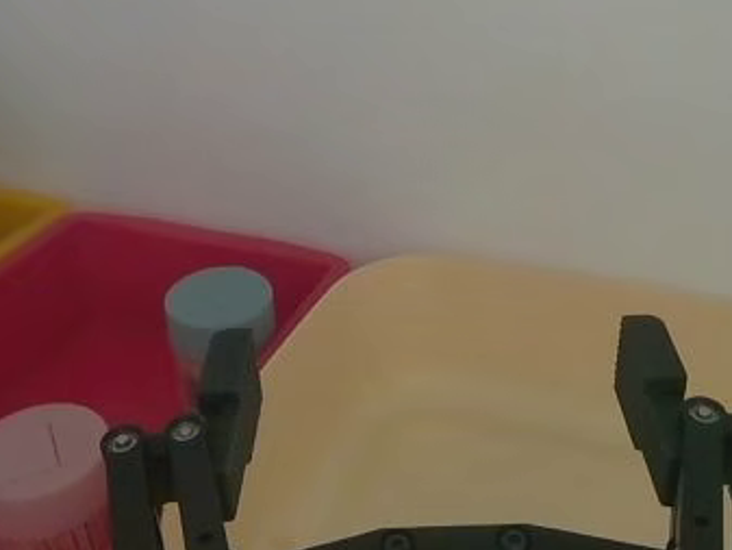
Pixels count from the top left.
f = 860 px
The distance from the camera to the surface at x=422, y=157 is 42.5 centimetres.
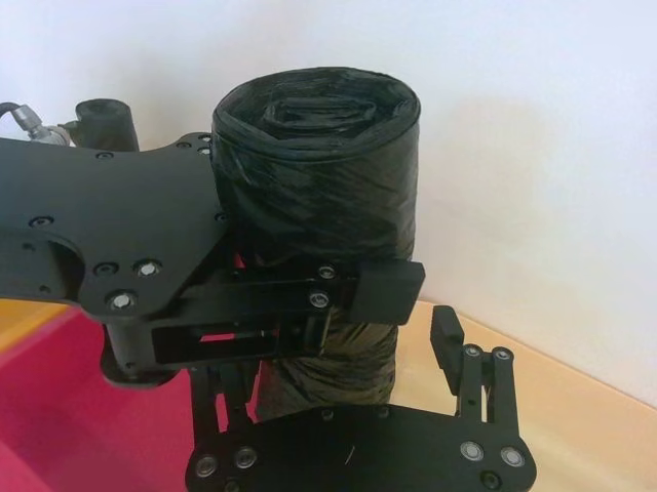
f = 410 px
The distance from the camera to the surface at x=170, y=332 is 10.6 centimetres.
